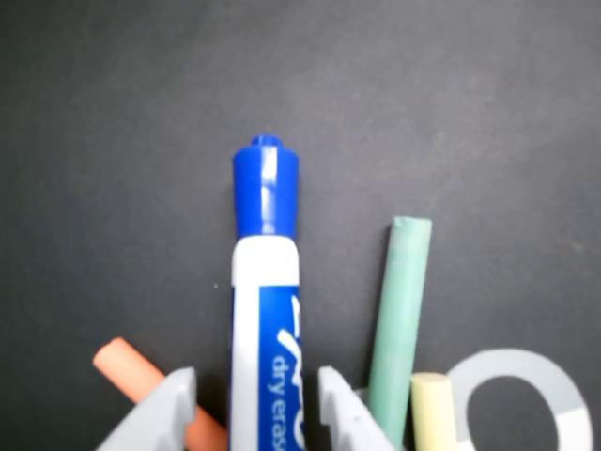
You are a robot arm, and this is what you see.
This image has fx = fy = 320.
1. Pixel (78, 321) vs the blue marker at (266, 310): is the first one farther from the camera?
Yes
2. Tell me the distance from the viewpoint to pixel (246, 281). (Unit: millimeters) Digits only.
72
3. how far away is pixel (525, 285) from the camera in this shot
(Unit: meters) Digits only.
0.084
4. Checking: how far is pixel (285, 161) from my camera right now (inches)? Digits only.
3.0
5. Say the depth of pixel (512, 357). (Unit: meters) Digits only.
0.082
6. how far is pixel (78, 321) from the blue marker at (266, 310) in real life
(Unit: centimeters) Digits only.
6.9
